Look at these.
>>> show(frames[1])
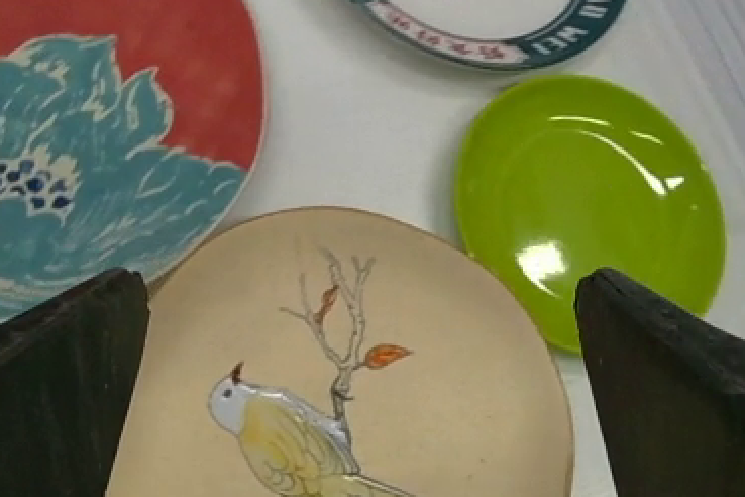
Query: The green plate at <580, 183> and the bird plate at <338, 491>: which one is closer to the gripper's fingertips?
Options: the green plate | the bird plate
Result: the bird plate
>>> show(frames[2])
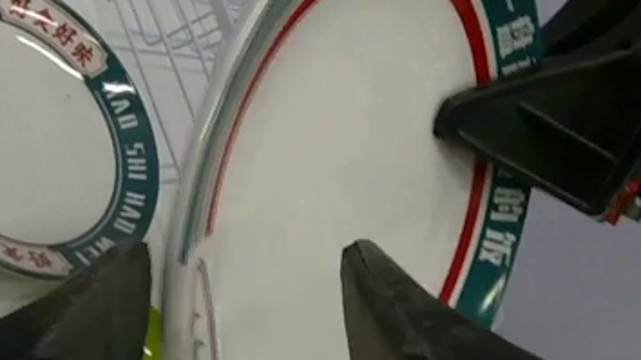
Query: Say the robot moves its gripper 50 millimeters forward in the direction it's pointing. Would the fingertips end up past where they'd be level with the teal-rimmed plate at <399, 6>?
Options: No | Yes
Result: No
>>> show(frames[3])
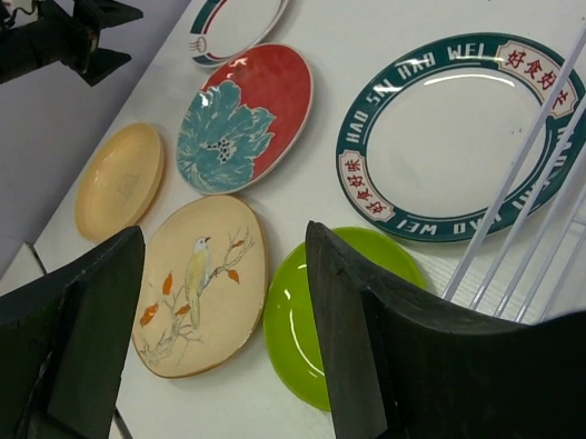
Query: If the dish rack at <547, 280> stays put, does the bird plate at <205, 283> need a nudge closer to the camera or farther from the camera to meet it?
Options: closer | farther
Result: closer
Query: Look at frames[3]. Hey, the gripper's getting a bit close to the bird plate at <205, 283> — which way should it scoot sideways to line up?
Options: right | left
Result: left
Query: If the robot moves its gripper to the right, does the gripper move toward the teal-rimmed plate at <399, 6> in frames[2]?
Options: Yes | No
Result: Yes
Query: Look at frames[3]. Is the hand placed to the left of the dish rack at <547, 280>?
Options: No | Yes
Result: Yes
